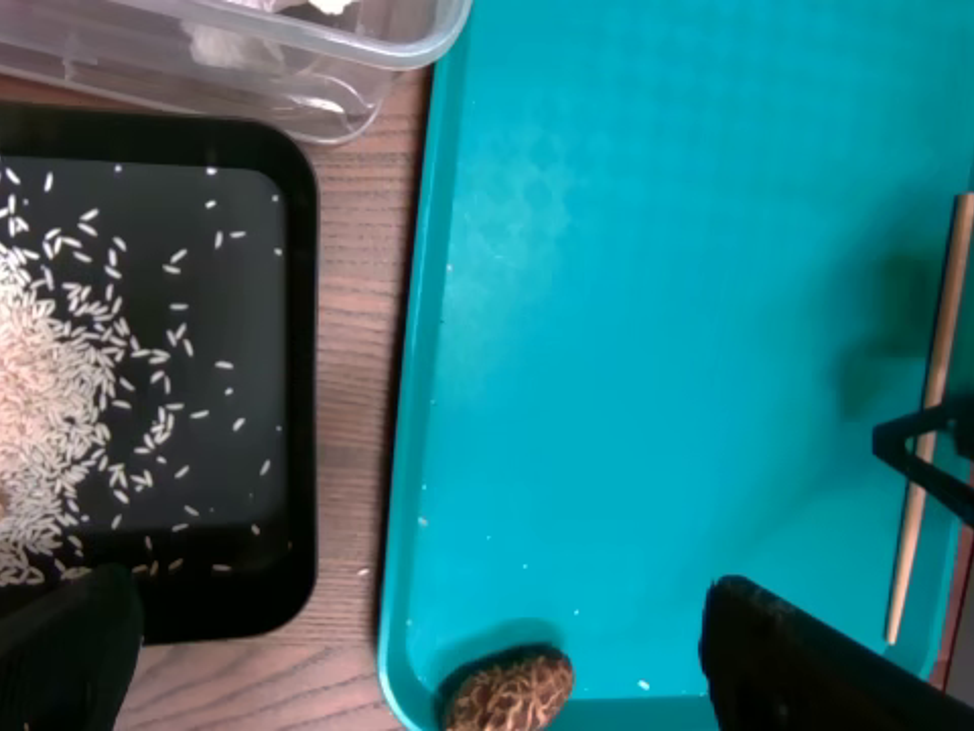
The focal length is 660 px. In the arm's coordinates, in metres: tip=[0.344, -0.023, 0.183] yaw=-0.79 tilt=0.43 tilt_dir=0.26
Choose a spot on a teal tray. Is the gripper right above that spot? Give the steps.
Teal tray: at (703, 155)
Where the gripper would land: (323, 409)
Offset right in the image ≈ 0.175 m
Offset up in the image ≈ 0.115 m
Image right, in the arm's axes = (cos(yaw), sin(yaw)) = (cos(-0.79), sin(-0.79)) = (0.704, -0.710)
Image up, in the arm's axes = (-sin(yaw), cos(yaw)) = (0.710, 0.704)
Move = offset right × image right + offset up × image up = 0.175 × (0.704, -0.710) + 0.115 × (0.710, 0.704) = (0.205, -0.043) m
Goal = tip + move = (0.344, -0.023) + (0.205, -0.043) = (0.549, -0.066) m
Length of the move = √(0.205² + (-0.043)²) = 0.209 m
Lined up (within 0.02 m)? 0.209 ≥ 0.02, so no
